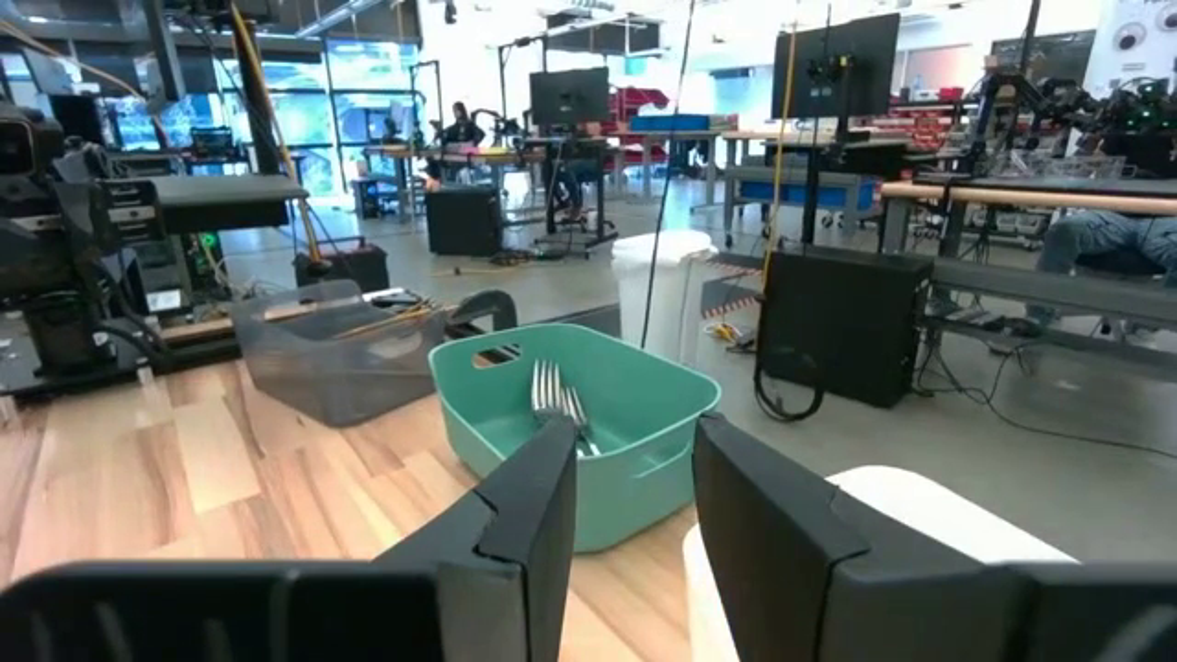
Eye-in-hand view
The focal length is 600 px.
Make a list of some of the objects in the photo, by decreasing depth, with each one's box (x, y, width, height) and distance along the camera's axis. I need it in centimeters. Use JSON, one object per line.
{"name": "black computer case", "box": [425, 186, 77, 71], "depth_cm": 453.3}
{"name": "black monitor", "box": [530, 68, 82, 57], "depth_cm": 363.2}
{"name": "blue storage bin", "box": [739, 178, 136, 33], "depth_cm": 332.6}
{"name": "black monitor", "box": [772, 13, 127, 107], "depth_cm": 249.2}
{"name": "white plastic container", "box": [612, 230, 105, 136], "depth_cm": 245.9}
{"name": "black computer case", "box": [756, 246, 176, 160], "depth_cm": 222.7}
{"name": "silver fork", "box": [531, 360, 69, 96], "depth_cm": 50.5}
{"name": "gray plastic bin", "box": [232, 281, 213, 147], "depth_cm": 48.9}
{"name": "green plastic basket", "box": [429, 324, 292, 228], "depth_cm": 46.0}
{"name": "white plastic container", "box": [682, 465, 396, 197], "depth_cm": 28.7}

